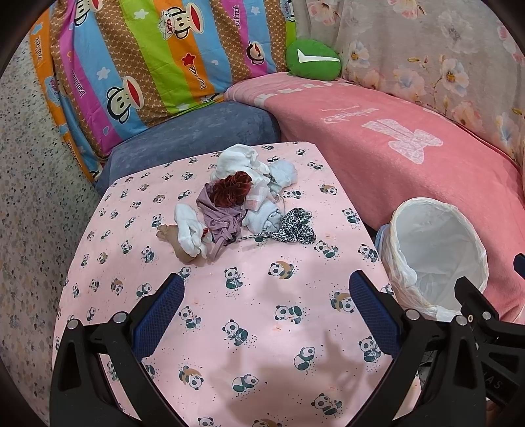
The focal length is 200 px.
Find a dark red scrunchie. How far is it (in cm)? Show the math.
Pixel: (231, 192)
Edge pixels: (210, 200), (252, 183)
Size in pixels = √((252 - 210)² + (200 - 183)²) = 45 px
Real size ≈ 8.0 cm
Distance from the camera = focal length × real size / size in pixels = 200 × 8.0 / 45 = 35.6 cm
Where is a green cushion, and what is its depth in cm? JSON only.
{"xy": [312, 59], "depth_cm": 92.9}
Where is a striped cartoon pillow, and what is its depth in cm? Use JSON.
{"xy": [148, 66], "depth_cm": 59.5}
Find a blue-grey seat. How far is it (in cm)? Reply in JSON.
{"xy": [190, 138], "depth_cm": 67.1}
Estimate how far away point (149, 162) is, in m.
0.59
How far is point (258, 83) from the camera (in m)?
0.91
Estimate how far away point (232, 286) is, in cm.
27.4
